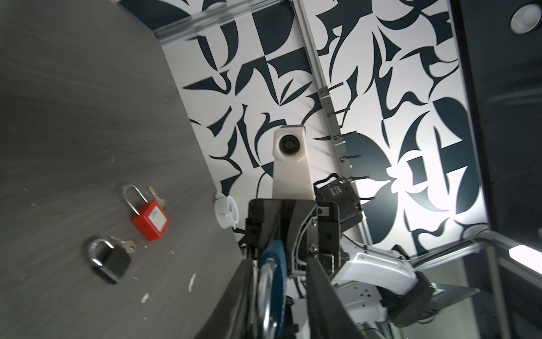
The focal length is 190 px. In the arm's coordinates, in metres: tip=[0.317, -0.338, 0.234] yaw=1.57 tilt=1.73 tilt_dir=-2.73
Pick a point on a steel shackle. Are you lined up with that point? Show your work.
Steel shackle: pixel (265, 291)
Where the gripper would land if lowered vertically: below the image
Gap right in the image ~ -0.004 m
Gap up in the image ~ -0.017 m (measured in the arm's xy plane; from this camera angle, the point appears above the landing spot)
Image right, in the arm's axes = (cos(yaw), sin(yaw)) = (cos(1.57), sin(1.57)) = (0.001, 1.000)
Image up, in the arm's axes = (-sin(yaw), cos(yaw)) = (-1.000, 0.001)
Move = gap right * image right + gap up * image up = -0.004 * (0.001, 1.000) + (-0.017) * (-1.000, 0.001) = (0.017, -0.004) m
New position = tip + move = (0.317, -0.338) + (0.017, -0.004) = (0.334, -0.342) m
Distance to move = sqrt(0.017**2 + (-0.004)**2) = 0.017 m
Lined up (within 0.02 m)? 0.017 < 0.02, so yes
